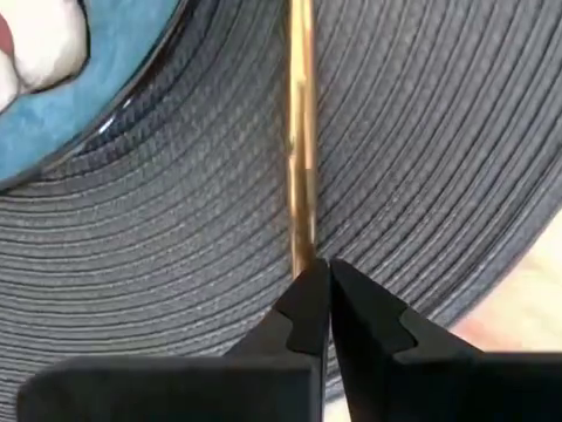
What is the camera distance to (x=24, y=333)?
0.151m

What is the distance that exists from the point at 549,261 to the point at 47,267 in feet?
0.551

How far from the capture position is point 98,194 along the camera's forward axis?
13.0 cm

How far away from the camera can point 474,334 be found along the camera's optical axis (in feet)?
0.385

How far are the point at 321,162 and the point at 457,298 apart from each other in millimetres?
59

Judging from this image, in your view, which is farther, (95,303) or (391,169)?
(95,303)

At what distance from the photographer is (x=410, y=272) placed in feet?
0.377

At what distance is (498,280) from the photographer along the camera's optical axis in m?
0.111

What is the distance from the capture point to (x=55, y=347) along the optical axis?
14.9 cm

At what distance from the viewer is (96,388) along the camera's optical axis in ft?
0.116

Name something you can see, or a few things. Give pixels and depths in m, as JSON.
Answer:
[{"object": "thin golden strip", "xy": [300, 142], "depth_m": 0.109}]

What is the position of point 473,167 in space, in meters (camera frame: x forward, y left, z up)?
(0.105, -0.054, 0.012)

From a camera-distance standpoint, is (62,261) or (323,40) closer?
(323,40)

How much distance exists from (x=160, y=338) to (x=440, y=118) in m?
0.118

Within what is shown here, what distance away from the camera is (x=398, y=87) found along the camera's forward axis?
0.341ft

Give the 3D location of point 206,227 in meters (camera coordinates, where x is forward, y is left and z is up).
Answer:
(0.125, 0.024, -0.006)

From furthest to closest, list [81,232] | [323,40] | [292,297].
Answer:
1. [81,232]
2. [323,40]
3. [292,297]

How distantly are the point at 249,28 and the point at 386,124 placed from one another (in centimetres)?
4.8
